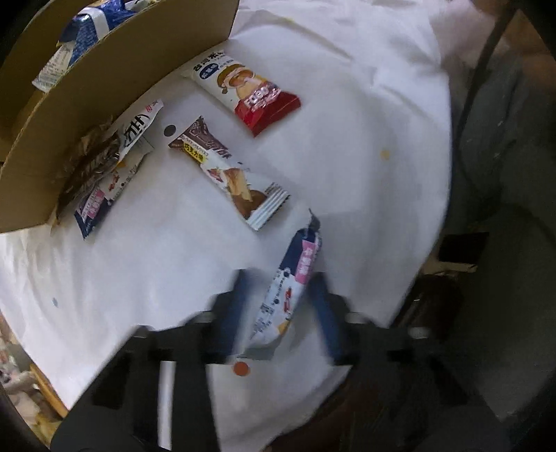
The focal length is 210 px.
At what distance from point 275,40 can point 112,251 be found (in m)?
0.23

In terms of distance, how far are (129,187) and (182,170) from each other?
4.6cm

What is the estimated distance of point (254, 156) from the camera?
135mm

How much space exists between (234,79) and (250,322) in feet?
0.54

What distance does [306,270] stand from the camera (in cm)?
10.3

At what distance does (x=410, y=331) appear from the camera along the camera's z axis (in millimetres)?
64

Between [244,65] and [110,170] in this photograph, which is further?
[244,65]

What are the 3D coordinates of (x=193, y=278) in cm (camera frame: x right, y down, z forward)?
(-5.4, 3.5, 12.3)

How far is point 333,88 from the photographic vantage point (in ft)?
0.47

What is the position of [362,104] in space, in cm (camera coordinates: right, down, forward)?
(6.7, -9.4, 14.4)

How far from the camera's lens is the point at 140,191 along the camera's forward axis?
12.7cm

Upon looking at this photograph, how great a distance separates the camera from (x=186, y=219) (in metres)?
0.13

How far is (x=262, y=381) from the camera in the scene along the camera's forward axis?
0.377 feet

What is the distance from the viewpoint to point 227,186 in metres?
0.12

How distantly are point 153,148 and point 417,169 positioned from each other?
0.20 meters

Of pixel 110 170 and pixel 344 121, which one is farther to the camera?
pixel 344 121

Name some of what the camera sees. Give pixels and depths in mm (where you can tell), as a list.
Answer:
- red-and-white rice cake packet (245, 92): 127 mm
- chocolate bar packet (231, 174): 116 mm
- blue-and-white snack packet (290, 282): 104 mm
- cardboard box (115, 70)
